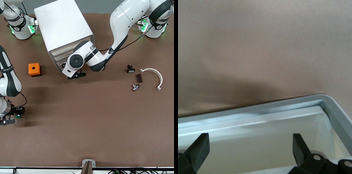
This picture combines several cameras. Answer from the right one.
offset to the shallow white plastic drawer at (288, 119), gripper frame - 0.046 metres right; 0.020 metres up; 0.019 metres forward
